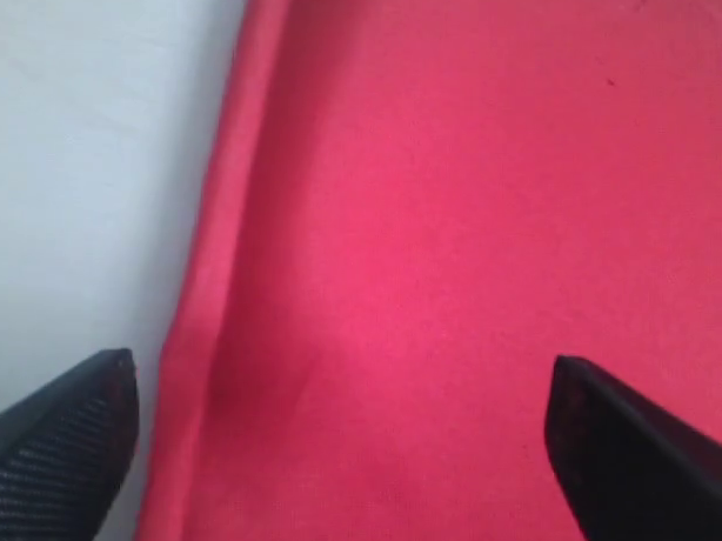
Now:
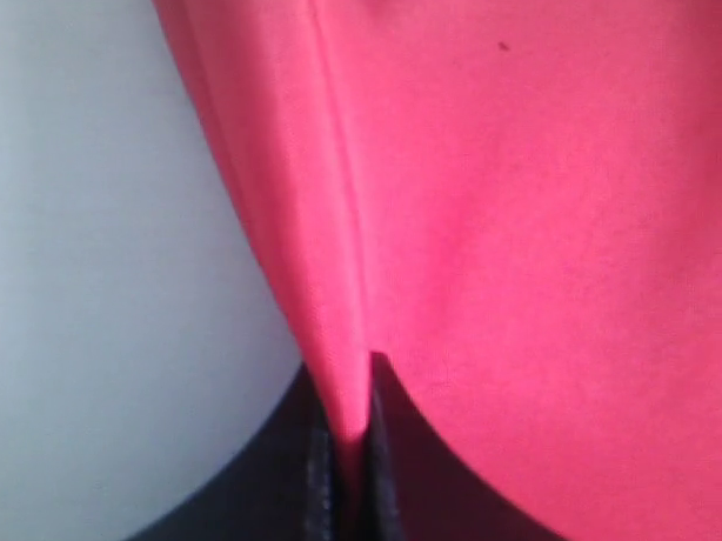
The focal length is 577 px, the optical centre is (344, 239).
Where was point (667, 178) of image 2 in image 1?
[666, 148]
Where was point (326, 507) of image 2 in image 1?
on the gripper
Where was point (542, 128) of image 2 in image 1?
[581, 90]
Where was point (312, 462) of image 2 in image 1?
on the gripper
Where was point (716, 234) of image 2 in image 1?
[697, 196]
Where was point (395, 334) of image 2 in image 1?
[452, 214]
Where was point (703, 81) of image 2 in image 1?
[698, 85]
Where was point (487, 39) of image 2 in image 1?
[550, 17]
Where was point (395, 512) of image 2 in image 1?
on the gripper
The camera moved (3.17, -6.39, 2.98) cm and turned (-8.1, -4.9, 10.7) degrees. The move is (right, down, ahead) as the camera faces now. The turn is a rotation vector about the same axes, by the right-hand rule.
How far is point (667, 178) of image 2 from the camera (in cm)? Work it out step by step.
In image 1: (666, 148)
Lens distortion: small
With the camera's turn undone = (666, 148) rotated by (8.1, 4.9, -10.7) degrees = (716, -15)
Parallax in y = -15 − 178 = -193 px
Pixels from centre = -15 − 239 = -254 px
Depth = (focal length × move down − pixels from centre × move ahead) / parallax = (577 × (-6.39) − (-254) × 2.98) / (-193) = (-3687.03 − (-756.92)) / (-193) = -2930.11 / (-193) = 15.2 cm
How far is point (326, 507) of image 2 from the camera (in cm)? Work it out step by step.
In image 1: it moves with the camera, so can't triangulate
Depth by eye ≈ 6.5 cm
